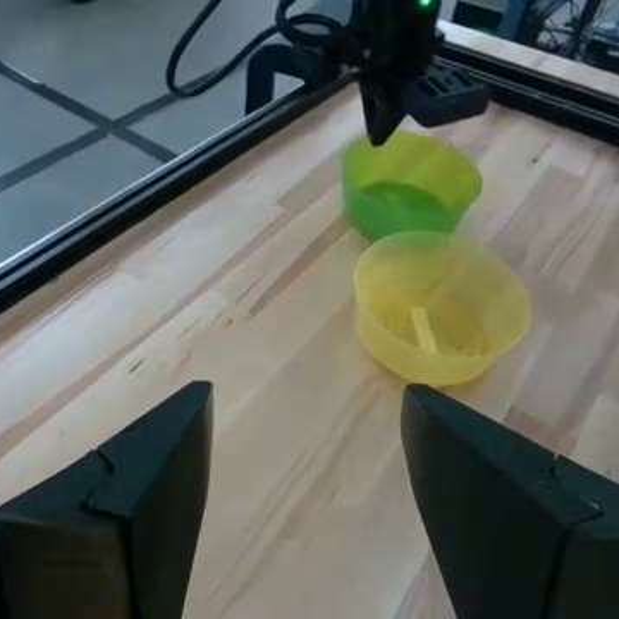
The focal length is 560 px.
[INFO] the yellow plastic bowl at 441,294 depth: 421mm.
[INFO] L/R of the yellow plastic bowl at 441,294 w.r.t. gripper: Right.
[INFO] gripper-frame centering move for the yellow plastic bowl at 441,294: Right: 120mm / down: 74mm.
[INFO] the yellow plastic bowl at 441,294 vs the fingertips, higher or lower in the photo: Higher.
